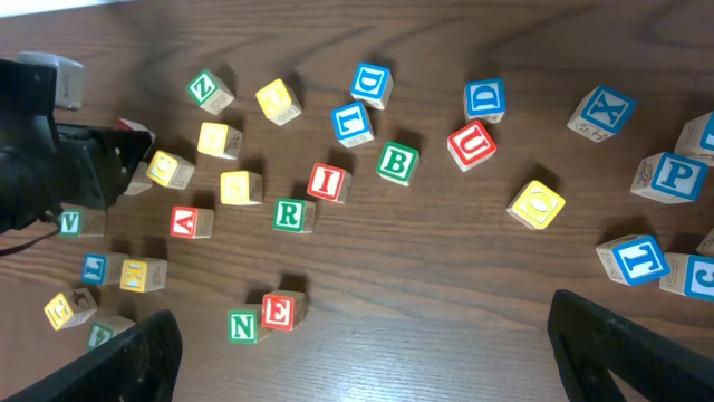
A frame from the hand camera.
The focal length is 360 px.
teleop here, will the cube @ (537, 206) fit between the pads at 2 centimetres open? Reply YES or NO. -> NO.
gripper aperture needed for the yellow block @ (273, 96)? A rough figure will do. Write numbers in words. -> Three centimetres.
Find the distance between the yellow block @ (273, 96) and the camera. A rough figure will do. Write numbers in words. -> Thirty-five centimetres.
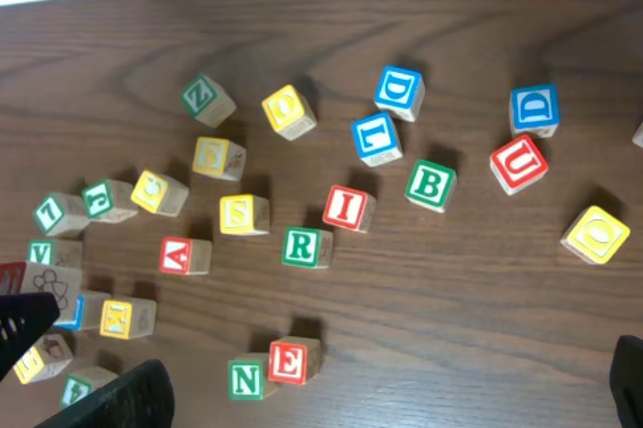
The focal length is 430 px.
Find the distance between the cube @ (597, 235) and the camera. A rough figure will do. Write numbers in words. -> Twenty-nine centimetres.
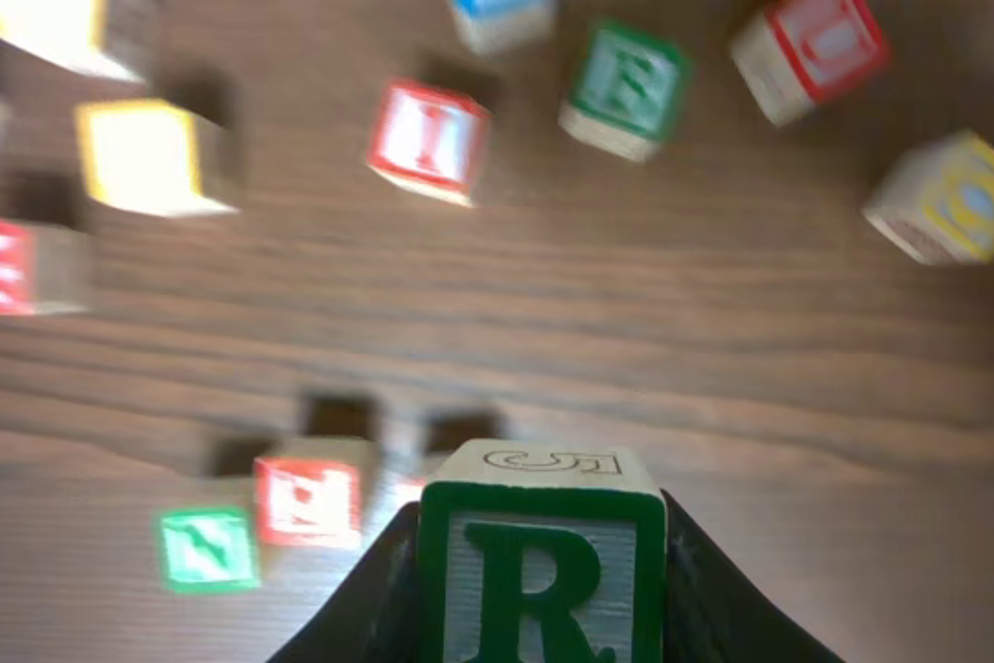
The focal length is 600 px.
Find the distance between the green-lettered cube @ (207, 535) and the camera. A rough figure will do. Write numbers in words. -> Twenty centimetres.
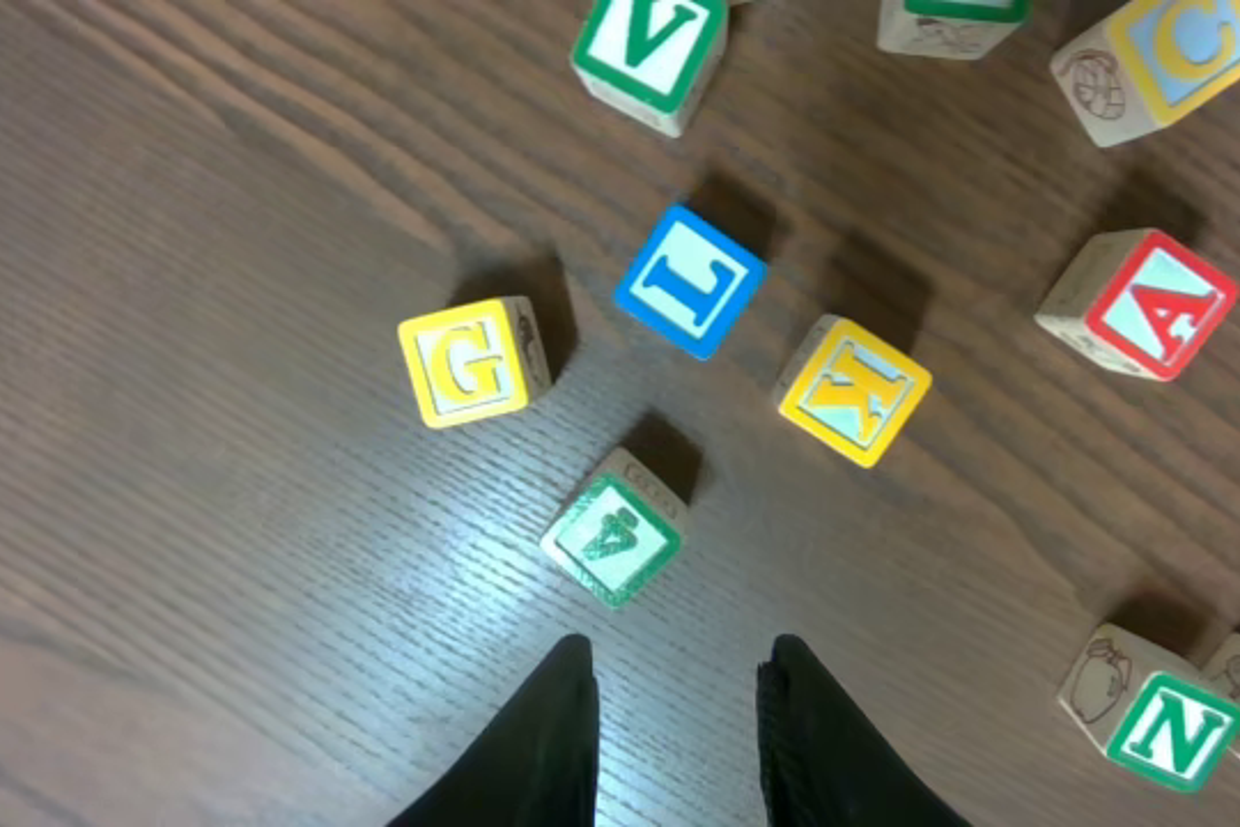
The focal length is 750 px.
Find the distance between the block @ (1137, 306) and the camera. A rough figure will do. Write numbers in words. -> Nineteen centimetres.
